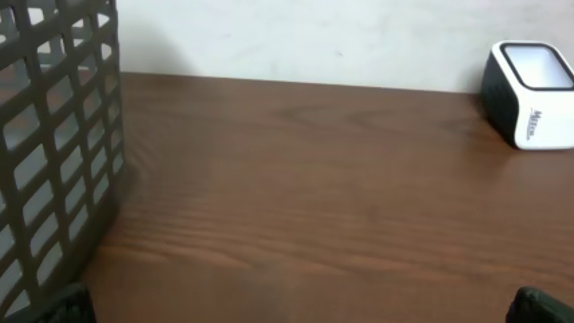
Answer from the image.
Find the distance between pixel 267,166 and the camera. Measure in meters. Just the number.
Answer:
0.431
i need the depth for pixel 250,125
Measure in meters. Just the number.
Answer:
0.498
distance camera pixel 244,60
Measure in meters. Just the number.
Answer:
0.595
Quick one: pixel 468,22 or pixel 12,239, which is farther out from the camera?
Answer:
pixel 468,22
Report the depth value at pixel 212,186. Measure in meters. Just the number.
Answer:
0.402
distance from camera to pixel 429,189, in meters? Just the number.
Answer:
0.407
